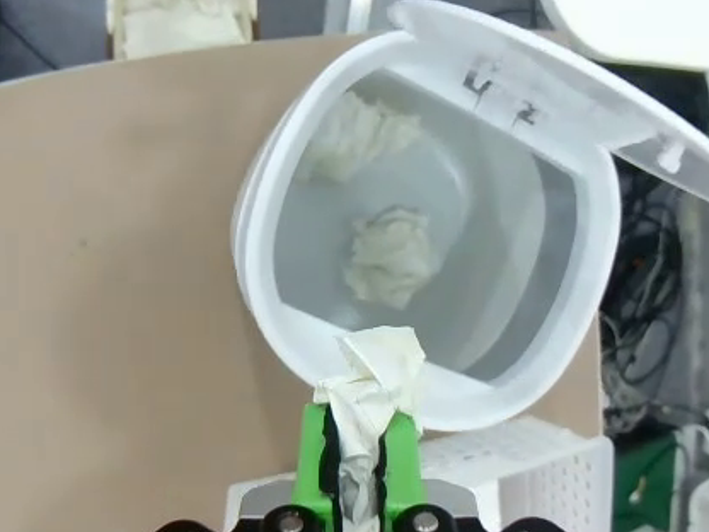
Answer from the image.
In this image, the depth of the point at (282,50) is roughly 320mm.
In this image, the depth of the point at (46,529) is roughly 313mm.
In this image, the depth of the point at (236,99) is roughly 317mm.
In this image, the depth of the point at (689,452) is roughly 1372mm.
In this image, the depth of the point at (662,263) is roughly 1416mm.
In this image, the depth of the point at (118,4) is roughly 950mm.
